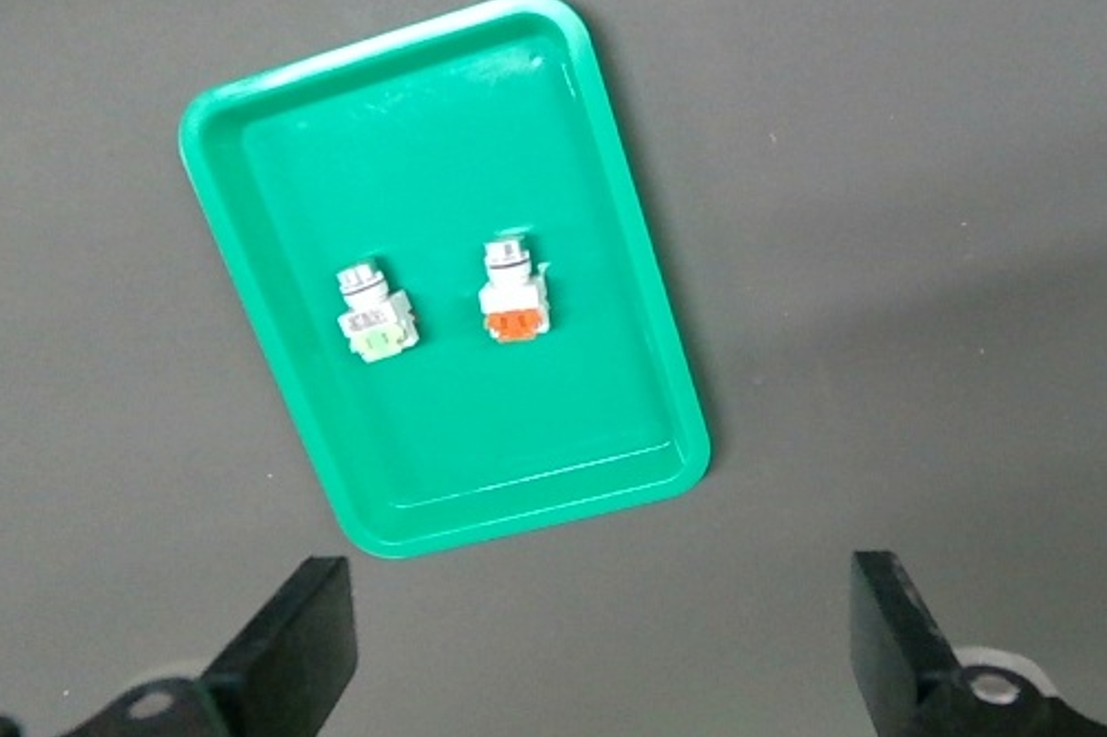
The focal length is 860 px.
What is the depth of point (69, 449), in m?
0.617
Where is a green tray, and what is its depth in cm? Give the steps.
Pixel: (400, 146)
Endpoints: (368, 41), (521, 530)
Size in the image = sqrt((521 - 368)^2 + (530 - 41)^2) = 512 px
Physical size: about 33.0 cm
Distance = focal length * physical size / size in the image = 860 * 33.0 / 512 = 55.4 cm
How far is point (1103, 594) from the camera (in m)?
0.606
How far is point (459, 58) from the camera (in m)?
0.522
